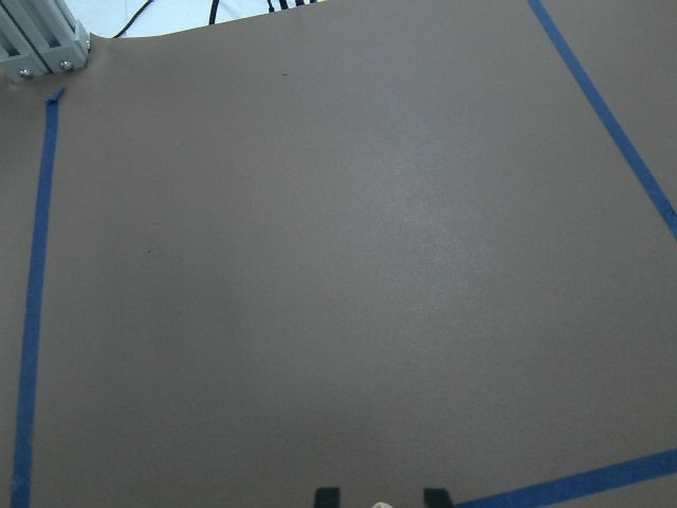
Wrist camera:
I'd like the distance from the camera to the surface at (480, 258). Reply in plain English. Roughly 11.7 in from the viewpoint.
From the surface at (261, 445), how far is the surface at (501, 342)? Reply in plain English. That's roughly 5.6 in.
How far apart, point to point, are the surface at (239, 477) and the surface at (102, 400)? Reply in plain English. Just about 3.6 in.
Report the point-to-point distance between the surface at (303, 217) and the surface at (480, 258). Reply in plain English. Just about 4.5 in.
